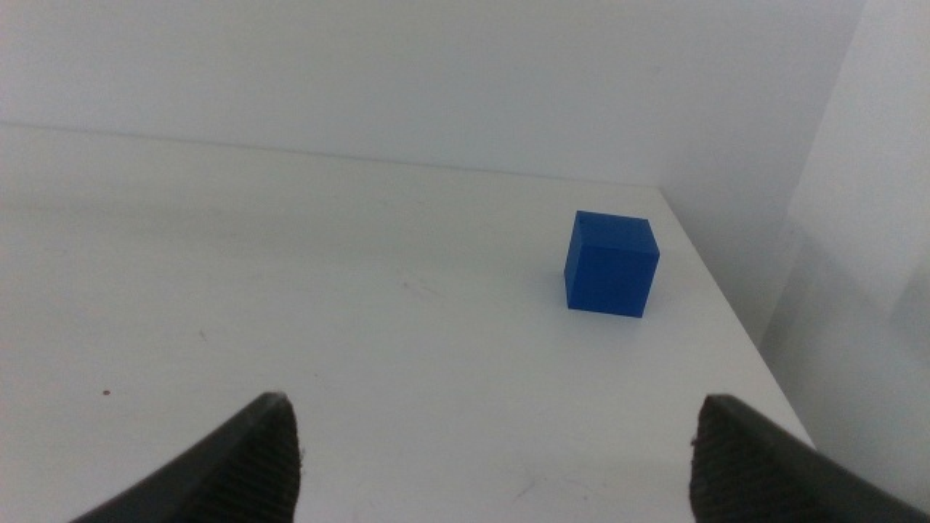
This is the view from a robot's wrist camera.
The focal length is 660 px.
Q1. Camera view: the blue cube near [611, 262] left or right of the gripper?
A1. The blue cube near [611, 262]? right.

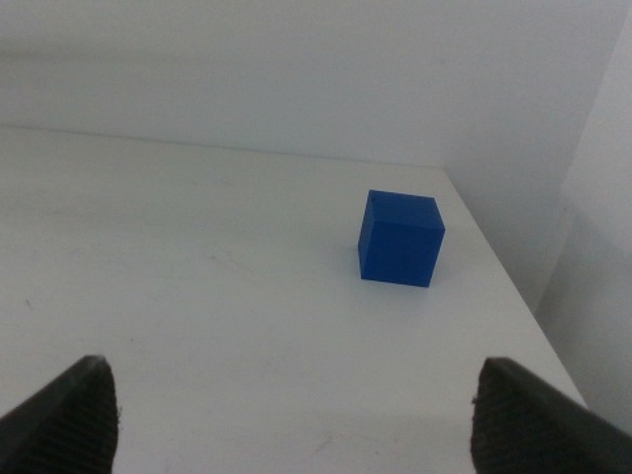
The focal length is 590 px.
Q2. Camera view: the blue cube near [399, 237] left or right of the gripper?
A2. The blue cube near [399, 237]? right.

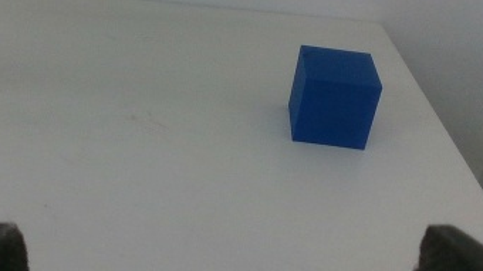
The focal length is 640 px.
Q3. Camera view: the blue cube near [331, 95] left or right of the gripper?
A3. The blue cube near [331, 95]? right.

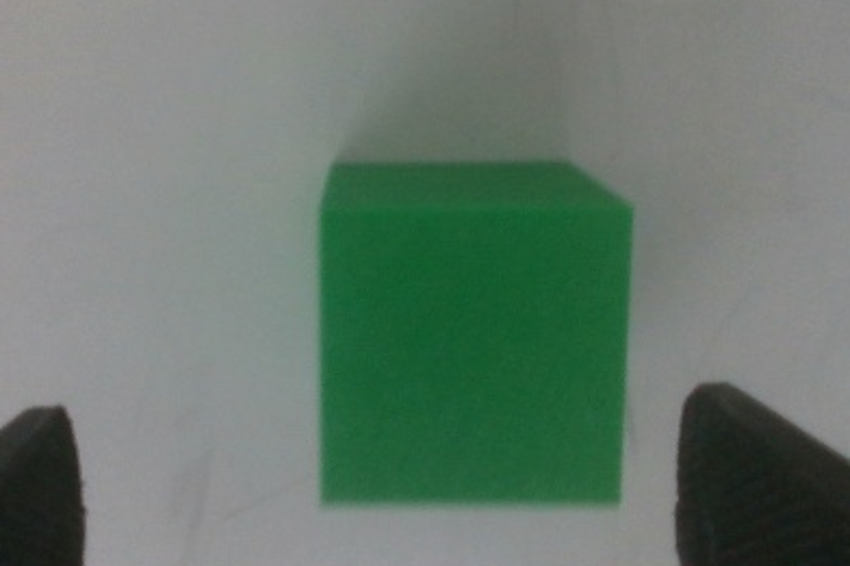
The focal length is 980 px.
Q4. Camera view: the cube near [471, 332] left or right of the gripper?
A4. The cube near [471, 332]? right.

